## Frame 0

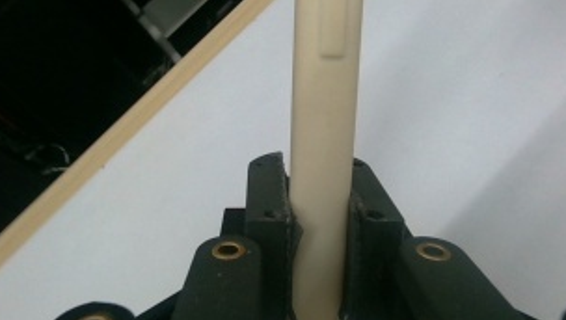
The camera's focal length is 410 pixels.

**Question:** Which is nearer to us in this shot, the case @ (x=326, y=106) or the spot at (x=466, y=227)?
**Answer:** The case @ (x=326, y=106)

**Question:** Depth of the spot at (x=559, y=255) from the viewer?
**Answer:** About 16.3 centimetres

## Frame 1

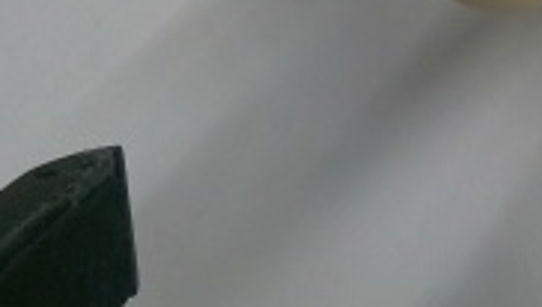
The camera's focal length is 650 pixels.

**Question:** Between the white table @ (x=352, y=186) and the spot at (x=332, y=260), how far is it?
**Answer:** About 2.3 centimetres

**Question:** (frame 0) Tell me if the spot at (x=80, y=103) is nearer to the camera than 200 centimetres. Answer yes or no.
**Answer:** Yes

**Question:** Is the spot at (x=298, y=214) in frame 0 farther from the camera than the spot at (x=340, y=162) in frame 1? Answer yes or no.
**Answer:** No

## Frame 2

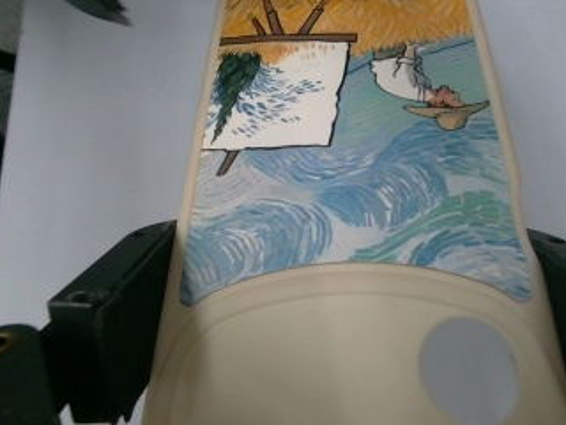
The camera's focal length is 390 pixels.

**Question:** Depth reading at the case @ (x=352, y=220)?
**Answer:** About 7.4 centimetres

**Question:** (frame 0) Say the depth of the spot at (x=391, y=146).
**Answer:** About 23.2 centimetres

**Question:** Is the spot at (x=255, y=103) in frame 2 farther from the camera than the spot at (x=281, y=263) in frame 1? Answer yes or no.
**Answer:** No

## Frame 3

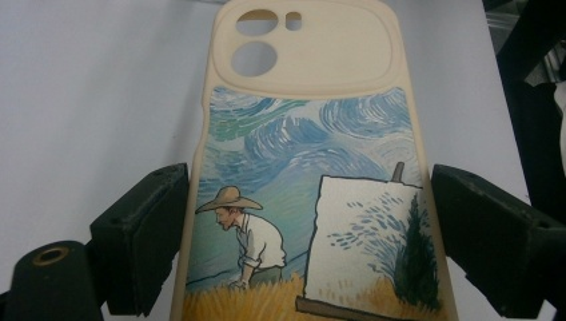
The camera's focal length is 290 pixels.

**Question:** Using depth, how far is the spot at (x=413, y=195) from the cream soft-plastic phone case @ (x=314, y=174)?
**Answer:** About 2.9 centimetres

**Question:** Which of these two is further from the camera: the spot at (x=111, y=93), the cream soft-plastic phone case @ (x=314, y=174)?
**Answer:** The spot at (x=111, y=93)

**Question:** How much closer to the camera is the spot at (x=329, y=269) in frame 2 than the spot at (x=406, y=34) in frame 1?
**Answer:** 13.8 centimetres

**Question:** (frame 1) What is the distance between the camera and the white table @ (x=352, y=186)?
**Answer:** About 18.9 centimetres

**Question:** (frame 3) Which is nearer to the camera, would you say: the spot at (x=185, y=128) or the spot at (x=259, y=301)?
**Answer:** The spot at (x=259, y=301)

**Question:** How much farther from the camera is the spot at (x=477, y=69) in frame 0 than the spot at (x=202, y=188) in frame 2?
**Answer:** 15.2 centimetres

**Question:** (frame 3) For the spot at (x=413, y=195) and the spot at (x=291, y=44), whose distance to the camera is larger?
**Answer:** The spot at (x=291, y=44)

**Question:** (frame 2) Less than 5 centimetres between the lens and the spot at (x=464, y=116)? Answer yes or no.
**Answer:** No

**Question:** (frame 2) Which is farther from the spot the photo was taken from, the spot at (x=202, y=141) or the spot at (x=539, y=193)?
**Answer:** The spot at (x=539, y=193)

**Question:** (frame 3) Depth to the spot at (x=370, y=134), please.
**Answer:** About 9.1 centimetres

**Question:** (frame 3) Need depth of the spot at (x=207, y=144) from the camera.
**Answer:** About 9.0 centimetres

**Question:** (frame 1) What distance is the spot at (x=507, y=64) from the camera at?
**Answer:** About 19.8 centimetres

